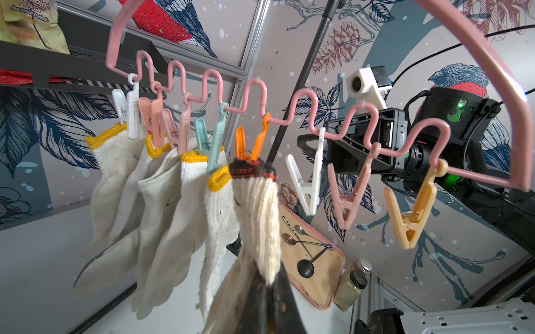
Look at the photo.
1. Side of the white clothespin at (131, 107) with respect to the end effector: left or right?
left
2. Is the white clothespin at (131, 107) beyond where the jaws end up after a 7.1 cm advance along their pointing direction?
yes
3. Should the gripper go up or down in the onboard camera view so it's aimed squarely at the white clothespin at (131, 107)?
up
